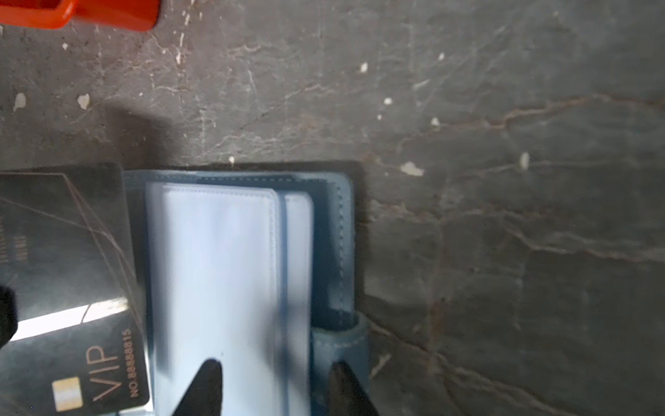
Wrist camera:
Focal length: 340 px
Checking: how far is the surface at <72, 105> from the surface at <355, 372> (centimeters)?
16.0 cm

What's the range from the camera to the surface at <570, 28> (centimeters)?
8.9 cm

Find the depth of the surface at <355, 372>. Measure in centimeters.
10.8 cm

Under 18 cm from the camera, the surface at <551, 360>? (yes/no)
yes

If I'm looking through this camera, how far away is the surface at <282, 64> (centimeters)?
10.9 cm

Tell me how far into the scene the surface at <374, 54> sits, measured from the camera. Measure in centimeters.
10.1 cm

